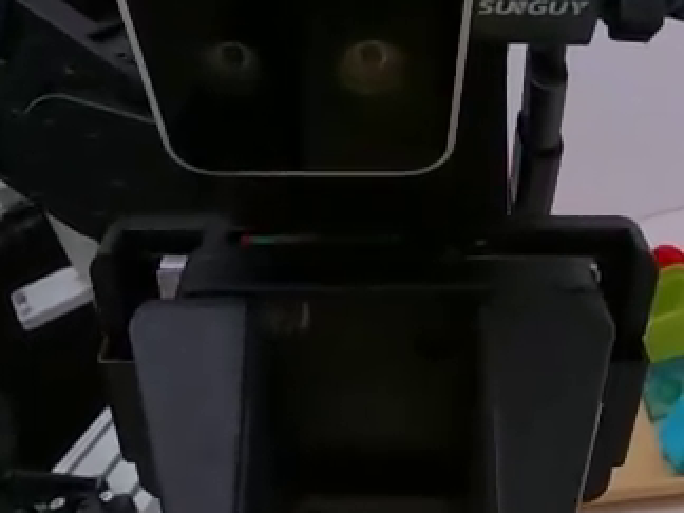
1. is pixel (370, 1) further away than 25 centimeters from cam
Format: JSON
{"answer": false}
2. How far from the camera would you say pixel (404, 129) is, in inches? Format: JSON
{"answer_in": 4.7}
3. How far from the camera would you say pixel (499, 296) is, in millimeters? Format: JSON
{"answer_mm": 133}
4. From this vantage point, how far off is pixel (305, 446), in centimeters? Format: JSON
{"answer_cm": 15.5}
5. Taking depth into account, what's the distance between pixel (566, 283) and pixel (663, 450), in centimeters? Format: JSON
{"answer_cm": 34.0}
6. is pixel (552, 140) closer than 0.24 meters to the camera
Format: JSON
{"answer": true}
